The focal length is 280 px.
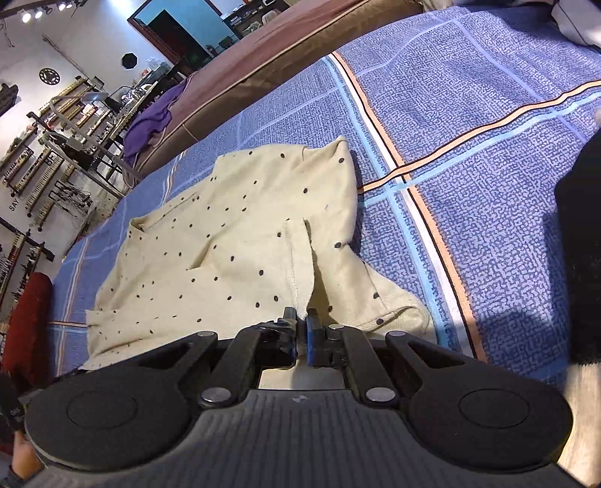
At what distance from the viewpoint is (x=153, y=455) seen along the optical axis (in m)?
0.03

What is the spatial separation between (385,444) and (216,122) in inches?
34.36

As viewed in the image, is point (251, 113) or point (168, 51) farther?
point (168, 51)

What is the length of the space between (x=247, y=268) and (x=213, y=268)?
0.05 meters

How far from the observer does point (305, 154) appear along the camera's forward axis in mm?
233

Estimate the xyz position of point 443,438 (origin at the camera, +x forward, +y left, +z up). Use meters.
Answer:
(0.039, -0.027, -0.036)

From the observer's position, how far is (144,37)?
10.350ft

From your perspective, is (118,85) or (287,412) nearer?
(287,412)

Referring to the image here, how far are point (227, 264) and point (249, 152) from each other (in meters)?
0.13

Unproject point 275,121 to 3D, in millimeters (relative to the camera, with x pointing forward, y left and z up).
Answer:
(324, 30, 154)

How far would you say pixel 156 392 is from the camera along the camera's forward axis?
0.05m

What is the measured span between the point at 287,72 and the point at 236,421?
84.0 cm

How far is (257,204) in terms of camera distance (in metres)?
0.25

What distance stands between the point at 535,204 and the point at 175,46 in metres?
5.26

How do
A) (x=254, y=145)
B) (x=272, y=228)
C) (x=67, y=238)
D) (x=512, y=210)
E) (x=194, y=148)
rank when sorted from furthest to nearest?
(x=67, y=238) > (x=194, y=148) > (x=254, y=145) > (x=272, y=228) > (x=512, y=210)

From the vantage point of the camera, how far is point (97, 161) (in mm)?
2945

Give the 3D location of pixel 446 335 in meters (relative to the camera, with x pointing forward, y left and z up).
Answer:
(0.130, -0.078, -0.048)

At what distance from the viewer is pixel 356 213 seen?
0.18 m

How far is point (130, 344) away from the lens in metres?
0.26

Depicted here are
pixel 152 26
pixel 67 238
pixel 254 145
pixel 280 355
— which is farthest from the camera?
pixel 152 26

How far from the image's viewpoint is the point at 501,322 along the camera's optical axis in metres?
0.12

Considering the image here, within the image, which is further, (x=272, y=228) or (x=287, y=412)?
(x=272, y=228)

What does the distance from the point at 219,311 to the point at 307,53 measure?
2.469 feet
